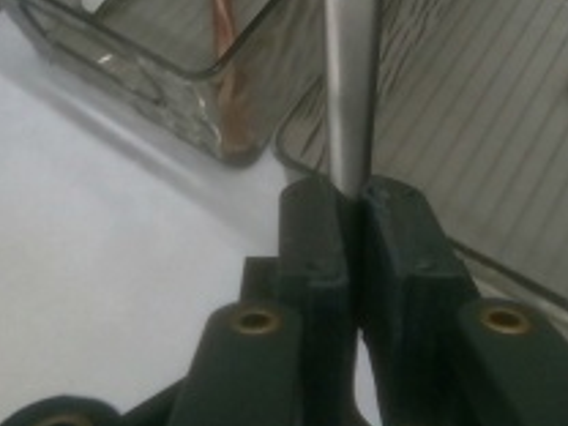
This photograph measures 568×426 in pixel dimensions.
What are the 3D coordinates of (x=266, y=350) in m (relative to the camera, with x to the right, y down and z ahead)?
(-0.002, 0.015, 0.067)

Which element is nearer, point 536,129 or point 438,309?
point 438,309

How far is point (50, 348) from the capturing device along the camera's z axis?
10.22 inches

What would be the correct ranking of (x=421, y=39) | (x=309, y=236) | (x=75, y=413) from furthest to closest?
(x=421, y=39), (x=309, y=236), (x=75, y=413)

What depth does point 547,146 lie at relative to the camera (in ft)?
0.873

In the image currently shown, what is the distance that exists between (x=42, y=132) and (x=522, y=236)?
0.779ft

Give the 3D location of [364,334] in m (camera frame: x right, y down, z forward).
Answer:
(0.012, 0.019, 0.092)

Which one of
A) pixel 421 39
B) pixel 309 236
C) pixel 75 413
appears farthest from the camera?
pixel 421 39

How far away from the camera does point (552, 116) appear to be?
271mm

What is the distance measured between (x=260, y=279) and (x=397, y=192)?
25 mm

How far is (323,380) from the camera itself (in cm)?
7.9

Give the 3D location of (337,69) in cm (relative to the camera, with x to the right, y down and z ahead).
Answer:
(0.8, -2.1, 8.6)

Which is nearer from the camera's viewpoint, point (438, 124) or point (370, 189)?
point (370, 189)

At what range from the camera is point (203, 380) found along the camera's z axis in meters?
0.062

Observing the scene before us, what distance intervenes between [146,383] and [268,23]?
154 mm

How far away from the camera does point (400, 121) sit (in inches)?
10.99

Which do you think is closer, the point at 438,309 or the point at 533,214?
the point at 438,309

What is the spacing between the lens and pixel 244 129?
255mm

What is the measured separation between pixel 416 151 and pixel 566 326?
0.380 feet

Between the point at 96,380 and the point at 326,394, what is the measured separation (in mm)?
198

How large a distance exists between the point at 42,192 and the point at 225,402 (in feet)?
0.849

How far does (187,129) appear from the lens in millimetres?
269

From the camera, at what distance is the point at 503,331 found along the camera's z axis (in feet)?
0.227
